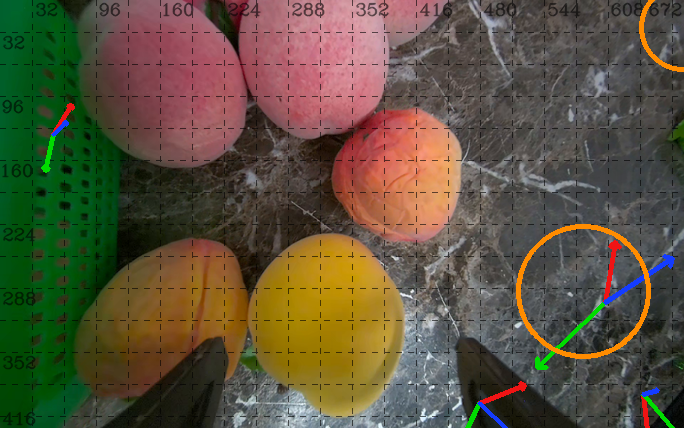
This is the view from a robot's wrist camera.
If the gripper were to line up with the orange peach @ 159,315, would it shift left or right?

Left

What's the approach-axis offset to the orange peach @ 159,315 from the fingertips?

0.8 centimetres

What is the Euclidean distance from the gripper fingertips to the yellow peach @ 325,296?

2.0 centimetres

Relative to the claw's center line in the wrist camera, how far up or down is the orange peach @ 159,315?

Up 0.9 centimetres

